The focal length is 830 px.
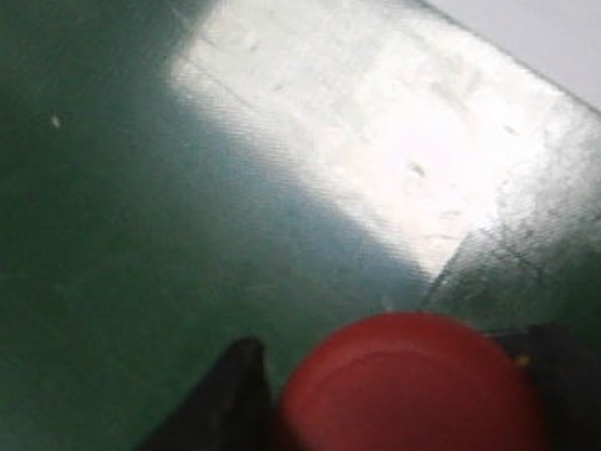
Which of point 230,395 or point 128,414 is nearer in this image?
point 230,395

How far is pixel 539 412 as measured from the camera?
98 millimetres

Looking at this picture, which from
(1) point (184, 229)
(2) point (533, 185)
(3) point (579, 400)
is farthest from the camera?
(1) point (184, 229)

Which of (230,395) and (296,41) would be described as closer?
(230,395)

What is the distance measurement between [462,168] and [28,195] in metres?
0.104

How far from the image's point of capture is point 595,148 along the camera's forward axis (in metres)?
0.175

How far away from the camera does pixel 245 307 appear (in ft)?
0.636

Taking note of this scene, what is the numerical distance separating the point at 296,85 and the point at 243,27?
0.76 inches

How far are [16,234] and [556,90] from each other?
0.131m

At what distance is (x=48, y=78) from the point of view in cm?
21.0

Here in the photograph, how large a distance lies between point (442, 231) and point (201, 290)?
2.24 inches

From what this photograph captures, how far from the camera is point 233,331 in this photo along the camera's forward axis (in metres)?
0.194

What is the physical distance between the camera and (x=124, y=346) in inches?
7.89

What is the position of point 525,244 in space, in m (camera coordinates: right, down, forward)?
(0.049, 0.004, 0.178)

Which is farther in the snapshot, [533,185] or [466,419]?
[533,185]

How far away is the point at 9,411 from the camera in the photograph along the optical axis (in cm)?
20.6

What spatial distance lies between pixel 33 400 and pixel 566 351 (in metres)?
0.141

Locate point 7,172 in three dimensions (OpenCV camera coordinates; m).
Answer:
(-0.070, -0.013, 0.211)

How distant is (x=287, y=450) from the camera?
3.96 inches

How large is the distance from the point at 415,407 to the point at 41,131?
143 millimetres

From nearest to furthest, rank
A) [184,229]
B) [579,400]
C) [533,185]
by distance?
[579,400] → [533,185] → [184,229]

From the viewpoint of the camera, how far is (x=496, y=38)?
0.253 m

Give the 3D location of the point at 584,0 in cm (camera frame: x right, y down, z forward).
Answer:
(8.8, -7.0, 24.8)
